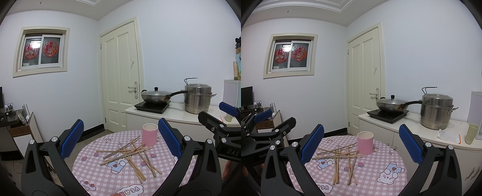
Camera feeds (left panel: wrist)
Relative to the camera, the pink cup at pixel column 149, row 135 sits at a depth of 406 mm.
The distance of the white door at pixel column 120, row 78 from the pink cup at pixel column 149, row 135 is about 1191 mm.
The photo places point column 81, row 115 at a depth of 1602 mm.
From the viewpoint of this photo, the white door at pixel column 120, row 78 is 1504 mm away.
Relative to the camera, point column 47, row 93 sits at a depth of 1127 mm.
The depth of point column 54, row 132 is 1190 mm.
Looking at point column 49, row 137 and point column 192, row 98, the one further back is point column 49, row 137.
